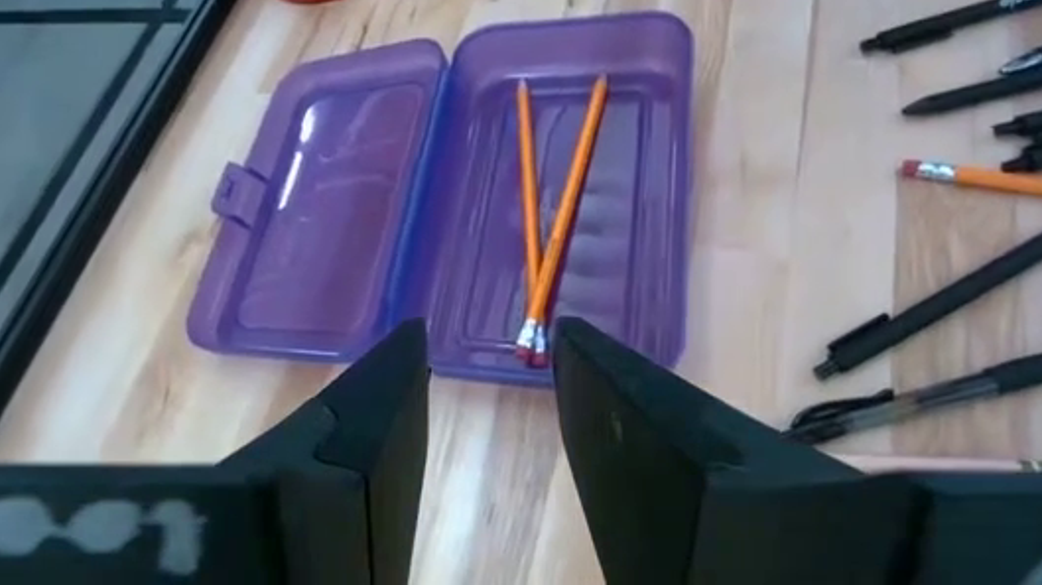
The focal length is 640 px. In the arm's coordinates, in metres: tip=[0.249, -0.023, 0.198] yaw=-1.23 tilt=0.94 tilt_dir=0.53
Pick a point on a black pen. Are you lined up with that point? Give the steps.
Black pen: pixel (930, 30)
Going straight down, the gripper lands at: (585, 524)
Offset right in the picture ~ 0.212 m
Offset up in the picture ~ 0.230 m
Picture right, in the arm's axes = (cos(yaw), sin(yaw)) = (cos(-1.23), sin(-1.23)) = (0.334, -0.942)
Picture up, in the arm's axes = (-sin(yaw), cos(yaw)) = (0.942, 0.334)
Move = offset right * picture right + offset up * picture up = 0.212 * (0.334, -0.942) + 0.230 * (0.942, 0.334) = (0.287, -0.123) m
New position = tip + move = (0.249, -0.023) + (0.287, -0.123) = (0.536, -0.146) m
Length of the move = sqrt(0.287**2 + (-0.123)**2) = 0.312 m
Lined up (within 0.02 m)? 0.312 >= 0.02, so no
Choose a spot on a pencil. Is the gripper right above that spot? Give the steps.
Pencil: pixel (1017, 188)
Going straight down, the gripper lands at: (585, 524)
Offset right in the picture ~ 0.212 m
Offset up in the picture ~ 0.130 m
Picture right, in the arm's axes = (cos(yaw), sin(yaw)) = (cos(-1.23), sin(-1.23)) = (0.334, -0.942)
Picture up, in the arm's axes = (-sin(yaw), cos(yaw)) = (0.942, 0.334)
Move = offset right * picture right + offset up * picture up = 0.212 * (0.334, -0.942) + 0.130 * (0.942, 0.334) = (0.193, -0.156) m
New position = tip + move = (0.249, -0.023) + (0.193, -0.156) = (0.442, -0.179) m
Length of the move = sqrt(0.193**2 + (-0.156)**2) = 0.248 m
Lined up (within 0.02 m)? 0.248 >= 0.02, so no
